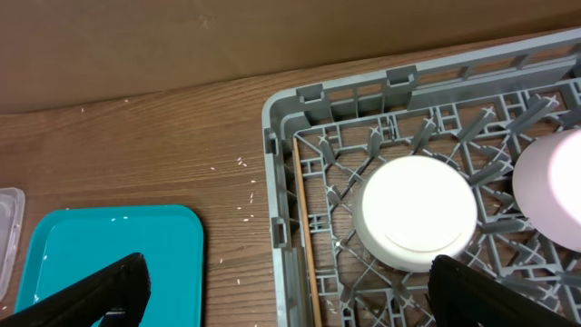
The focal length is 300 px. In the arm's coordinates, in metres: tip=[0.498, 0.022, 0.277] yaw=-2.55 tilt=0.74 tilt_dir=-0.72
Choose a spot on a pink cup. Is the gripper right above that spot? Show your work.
Pink cup: at (547, 168)
Spot straight below the gripper: (340, 254)
Offset right in the image ≈ 0.185 m
Offset up in the image ≈ 0.074 m
Image right, in the arm's axes = (cos(yaw), sin(yaw)) = (cos(-2.55), sin(-2.55)) = (-0.830, -0.558)
Image up, in the arm's axes = (-sin(yaw), cos(yaw)) = (0.558, -0.830)
Move = offset right * image right + offset up * image up = 0.185 * (-0.830, -0.558) + 0.074 * (0.558, -0.830) = (-0.112, -0.165) m
Target = tip + move = (0.498, 0.022) + (-0.112, -0.165) = (0.386, -0.143) m
Distance to move = sqrt((-0.112)^2 + (-0.165)^2) = 0.199 m
Lined up (within 0.02 m)? 0.199 >= 0.02, so no
